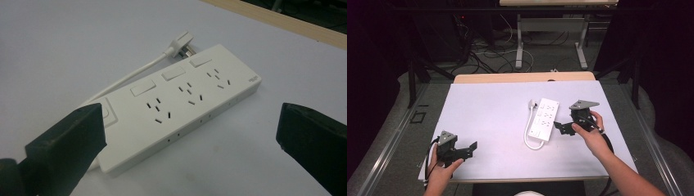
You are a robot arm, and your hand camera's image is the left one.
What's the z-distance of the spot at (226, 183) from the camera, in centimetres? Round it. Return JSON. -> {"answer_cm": 18}
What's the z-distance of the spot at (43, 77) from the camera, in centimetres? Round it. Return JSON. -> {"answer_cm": 26}
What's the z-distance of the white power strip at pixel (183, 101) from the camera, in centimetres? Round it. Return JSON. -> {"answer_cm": 21}
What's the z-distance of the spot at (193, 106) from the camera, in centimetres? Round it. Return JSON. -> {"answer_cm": 20}
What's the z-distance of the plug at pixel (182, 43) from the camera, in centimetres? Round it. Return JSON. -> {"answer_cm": 26}
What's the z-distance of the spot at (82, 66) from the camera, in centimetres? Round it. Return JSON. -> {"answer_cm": 27}
